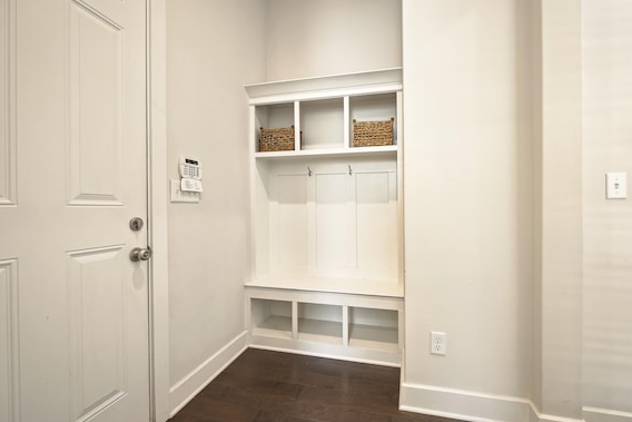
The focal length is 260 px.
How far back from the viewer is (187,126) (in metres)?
1.55

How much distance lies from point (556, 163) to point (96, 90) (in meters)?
2.00

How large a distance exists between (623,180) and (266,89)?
2.22 metres

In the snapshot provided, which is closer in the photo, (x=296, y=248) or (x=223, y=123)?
(x=223, y=123)

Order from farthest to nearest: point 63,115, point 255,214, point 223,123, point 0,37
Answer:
point 255,214 → point 223,123 → point 63,115 → point 0,37

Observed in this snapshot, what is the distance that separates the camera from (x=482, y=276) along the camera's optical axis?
1.35 meters

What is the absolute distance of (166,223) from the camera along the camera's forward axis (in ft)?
4.53

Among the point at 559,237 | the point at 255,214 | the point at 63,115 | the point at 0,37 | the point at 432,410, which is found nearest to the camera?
the point at 0,37

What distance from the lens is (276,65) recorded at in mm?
2486

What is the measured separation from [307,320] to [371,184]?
4.36ft

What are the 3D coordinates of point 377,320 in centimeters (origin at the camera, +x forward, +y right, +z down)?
(222, 53, 93)

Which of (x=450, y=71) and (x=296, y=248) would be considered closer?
(x=450, y=71)

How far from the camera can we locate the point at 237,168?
6.66 ft

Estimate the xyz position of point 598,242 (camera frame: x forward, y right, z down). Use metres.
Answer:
(1.21, 1.35, 0.15)

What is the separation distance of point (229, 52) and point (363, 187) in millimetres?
1420

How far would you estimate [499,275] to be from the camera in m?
1.33

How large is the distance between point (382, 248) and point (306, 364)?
104cm

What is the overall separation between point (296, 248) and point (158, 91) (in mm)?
1547

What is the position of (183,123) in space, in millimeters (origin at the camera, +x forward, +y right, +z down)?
(1515, -741, -491)

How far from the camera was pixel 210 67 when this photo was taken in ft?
5.73

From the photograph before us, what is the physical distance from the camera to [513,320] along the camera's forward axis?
1.31m

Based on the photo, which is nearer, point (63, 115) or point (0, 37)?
point (0, 37)

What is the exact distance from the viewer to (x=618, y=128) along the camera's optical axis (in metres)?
1.18
